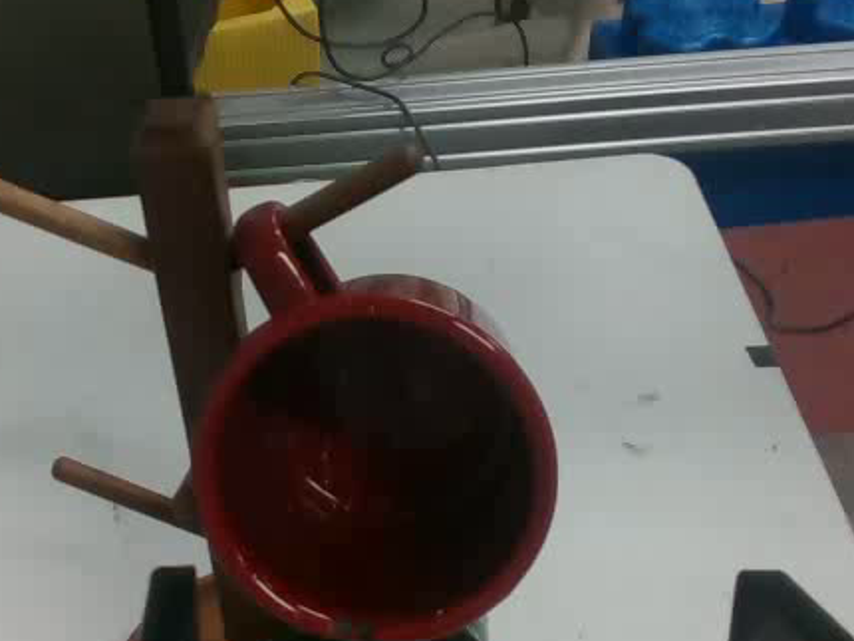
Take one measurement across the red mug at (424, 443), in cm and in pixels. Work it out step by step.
Actual span ≈ 9.2 cm
Edge pixels: (209, 404), (554, 468)
Apparent span = √((554 - 209)² + (468 - 404)²) = 351 px
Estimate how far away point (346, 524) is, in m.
0.396
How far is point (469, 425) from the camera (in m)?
0.381
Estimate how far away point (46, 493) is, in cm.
66.8
